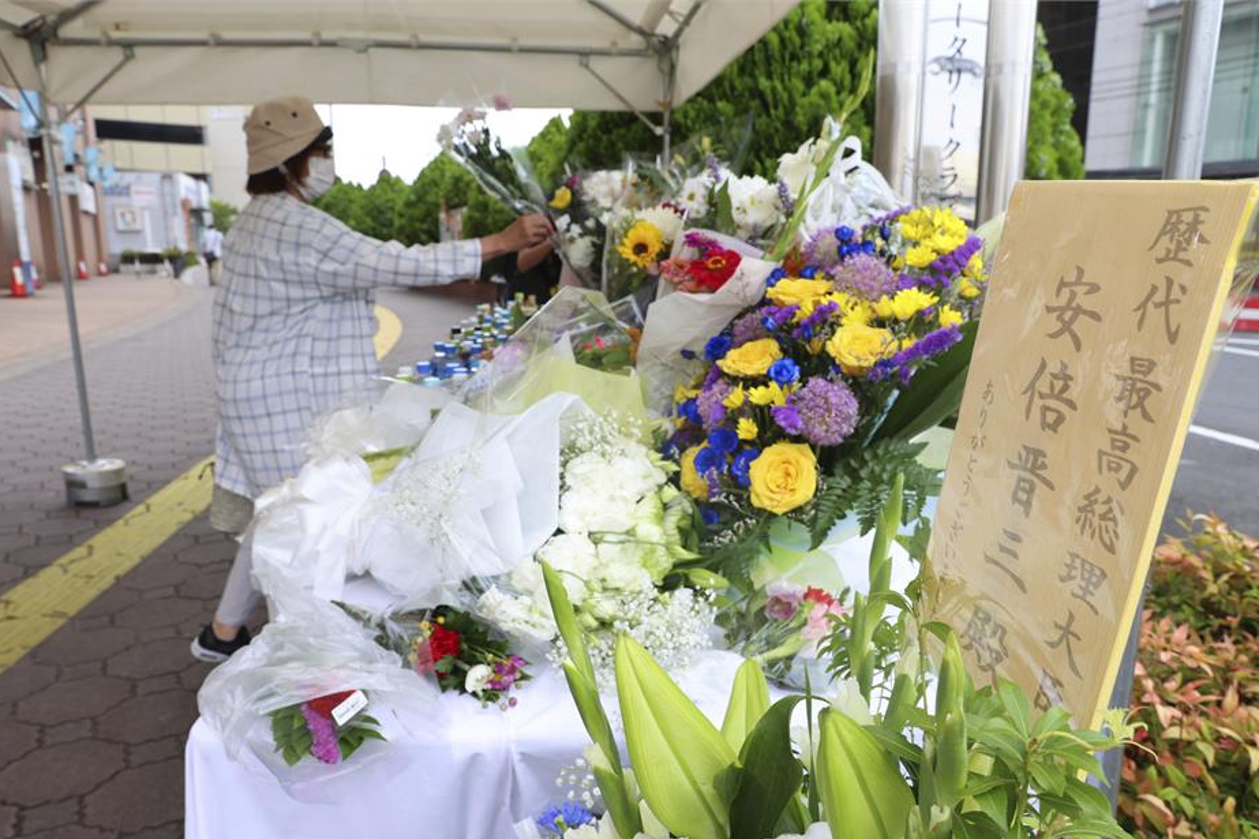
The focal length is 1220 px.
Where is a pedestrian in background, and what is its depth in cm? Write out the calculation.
Pixel: (299, 325)
Edges: (203, 659), (329, 127)
Span in pixels = √((329 − 203)² + (659 − 127)²) = 547 px
True span ≈ 151.8 cm
Depth = focal length × true span ÷ span in pixels = 1220 × 151.8 ÷ 547 = 338.6 cm
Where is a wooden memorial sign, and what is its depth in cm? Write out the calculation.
Pixel: (1079, 423)
Edges: (1012, 680), (1142, 184)
Span in pixels = √((1142 − 1012)² + (680 − 184)²) = 513 px
True span ≈ 56.4 cm
Depth = focal length × true span ÷ span in pixels = 1220 × 56.4 ÷ 513 = 134.1 cm
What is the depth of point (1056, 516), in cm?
135.5
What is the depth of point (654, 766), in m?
1.19
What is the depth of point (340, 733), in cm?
186.7
